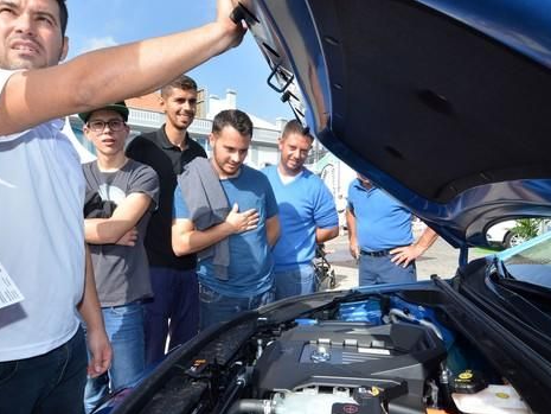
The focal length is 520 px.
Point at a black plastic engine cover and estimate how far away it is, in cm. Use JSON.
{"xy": [350, 357], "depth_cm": 133.5}
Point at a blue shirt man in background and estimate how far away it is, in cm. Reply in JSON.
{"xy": [229, 223], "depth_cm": 214.8}
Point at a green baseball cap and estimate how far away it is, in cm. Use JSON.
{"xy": [111, 107], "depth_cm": 201.5}
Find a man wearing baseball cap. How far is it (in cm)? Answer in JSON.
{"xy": [117, 242], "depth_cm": 195.5}
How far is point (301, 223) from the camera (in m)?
2.64
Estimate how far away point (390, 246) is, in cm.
293.6
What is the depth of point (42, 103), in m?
1.04
